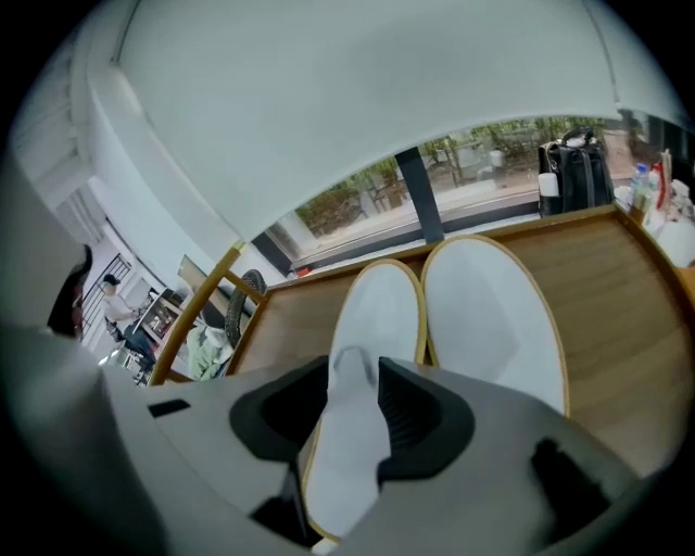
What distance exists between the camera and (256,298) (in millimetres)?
351

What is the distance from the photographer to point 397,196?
724 millimetres

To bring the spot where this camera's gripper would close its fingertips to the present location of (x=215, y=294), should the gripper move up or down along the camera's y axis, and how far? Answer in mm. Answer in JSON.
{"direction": "down", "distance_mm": 63}

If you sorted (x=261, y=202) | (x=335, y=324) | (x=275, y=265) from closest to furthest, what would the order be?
(x=335, y=324) < (x=261, y=202) < (x=275, y=265)

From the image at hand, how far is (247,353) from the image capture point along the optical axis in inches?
10.80

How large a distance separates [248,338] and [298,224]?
891mm

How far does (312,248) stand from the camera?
1165 millimetres

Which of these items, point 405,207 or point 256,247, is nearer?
point 405,207

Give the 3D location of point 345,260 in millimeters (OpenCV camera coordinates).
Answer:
(-31, -93, 881)

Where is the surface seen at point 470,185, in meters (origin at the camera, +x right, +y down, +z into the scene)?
(0.553, -0.429, 0.602)

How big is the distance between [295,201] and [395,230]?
0.450 meters

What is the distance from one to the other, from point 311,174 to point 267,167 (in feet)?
0.584

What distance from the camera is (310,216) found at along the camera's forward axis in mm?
960

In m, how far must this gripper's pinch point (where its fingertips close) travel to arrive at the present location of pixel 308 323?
0.143

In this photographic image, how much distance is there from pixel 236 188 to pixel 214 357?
87.2 cm

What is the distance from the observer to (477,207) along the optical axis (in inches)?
21.38

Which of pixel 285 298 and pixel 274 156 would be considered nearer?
pixel 285 298

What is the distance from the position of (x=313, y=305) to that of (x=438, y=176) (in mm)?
780

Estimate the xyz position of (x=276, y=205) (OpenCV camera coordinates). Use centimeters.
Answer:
(-31.3, -29.8, 61.5)

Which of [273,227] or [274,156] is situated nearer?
[274,156]

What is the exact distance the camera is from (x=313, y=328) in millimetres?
226

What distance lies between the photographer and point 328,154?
0.431m

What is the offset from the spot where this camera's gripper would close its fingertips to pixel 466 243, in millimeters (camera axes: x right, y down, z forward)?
(121, -86, 35)

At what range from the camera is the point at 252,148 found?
44.1cm

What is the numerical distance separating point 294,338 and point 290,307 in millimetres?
71

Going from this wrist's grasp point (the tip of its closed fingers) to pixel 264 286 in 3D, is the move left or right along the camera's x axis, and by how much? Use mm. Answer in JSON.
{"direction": "left", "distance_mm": 303}

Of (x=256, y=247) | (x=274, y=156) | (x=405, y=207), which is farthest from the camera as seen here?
(x=256, y=247)
